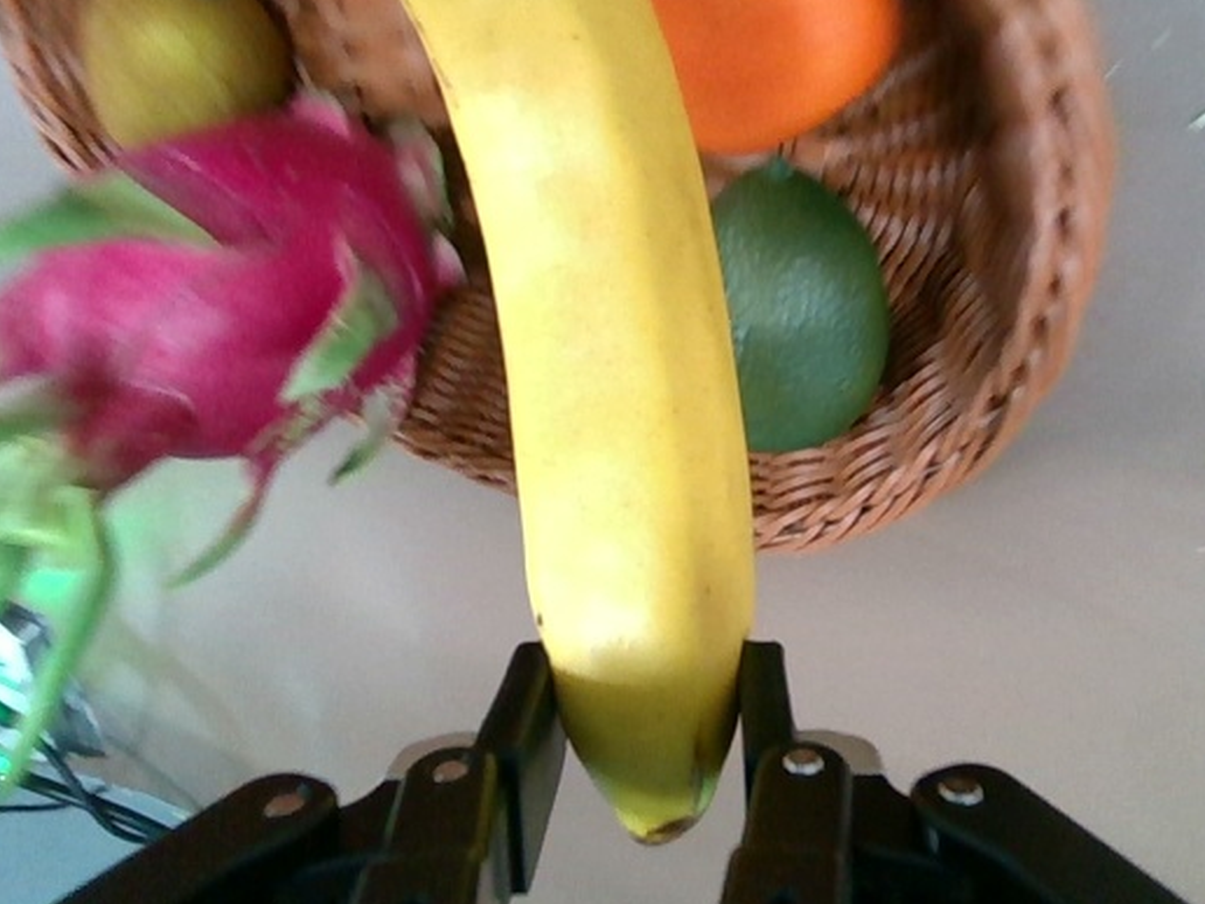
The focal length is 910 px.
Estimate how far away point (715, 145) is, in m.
0.21
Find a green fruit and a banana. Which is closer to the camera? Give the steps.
Green fruit: pixel (799, 311), depth ≈ 23.5 cm
Banana: pixel (587, 262), depth ≈ 12.2 cm
Compare the depths: 12.2 < 23.5
Closer: banana
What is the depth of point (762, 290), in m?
0.24
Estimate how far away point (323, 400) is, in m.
0.26
